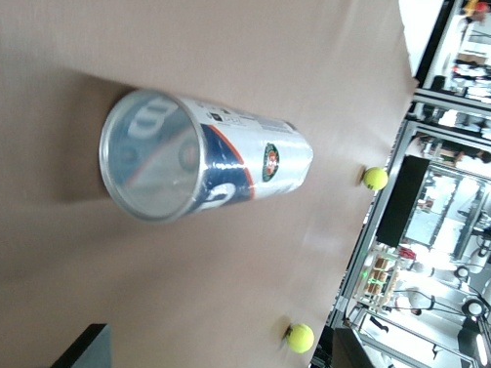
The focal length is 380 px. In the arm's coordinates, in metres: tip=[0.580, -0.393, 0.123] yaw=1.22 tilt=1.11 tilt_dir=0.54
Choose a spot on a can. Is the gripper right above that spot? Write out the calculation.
Can: pixel (181, 156)
Spot straight below the gripper: (40, 239)
Gap right in the image ≈ 0.076 m
Gap up in the image ≈ 0.031 m
Image right, in the arm's axes = (cos(yaw), sin(yaw)) = (cos(1.22), sin(1.22)) = (0.344, 0.939)
Image up, in the arm's axes = (-sin(yaw), cos(yaw)) = (-0.939, 0.344)
Move = gap right × image right + gap up × image up = 0.076 × (0.344, 0.939) + 0.031 × (-0.939, 0.344) = (-0.003, 0.082) m
New position = tip + move = (0.580, -0.393) + (-0.003, 0.082) = (0.577, -0.311) m
Distance to move = √((-0.003)² + 0.082²) = 0.082 m
Lined up (within 0.02 m)? 0.082 ≥ 0.02, so no
